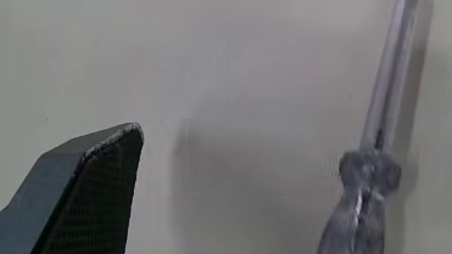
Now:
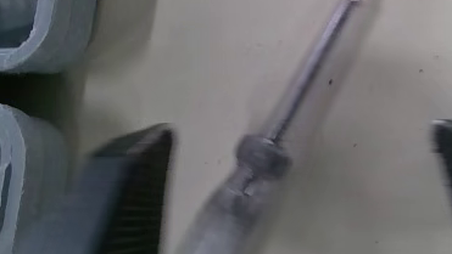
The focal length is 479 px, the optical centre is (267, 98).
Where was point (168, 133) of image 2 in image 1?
on the gripper
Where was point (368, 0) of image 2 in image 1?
moved
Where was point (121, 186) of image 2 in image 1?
on the gripper
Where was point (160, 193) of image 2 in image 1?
on the gripper
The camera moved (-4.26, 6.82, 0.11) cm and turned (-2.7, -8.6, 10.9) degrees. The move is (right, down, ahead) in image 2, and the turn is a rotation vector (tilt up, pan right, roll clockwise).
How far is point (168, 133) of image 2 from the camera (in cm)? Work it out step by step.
In image 1: it moves with the camera, so can't triangulate
Depth by eye: about 10.3 cm
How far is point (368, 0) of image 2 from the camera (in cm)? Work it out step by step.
In image 1: it moved, so can't triangulate
Depth by eye: about 12.1 cm
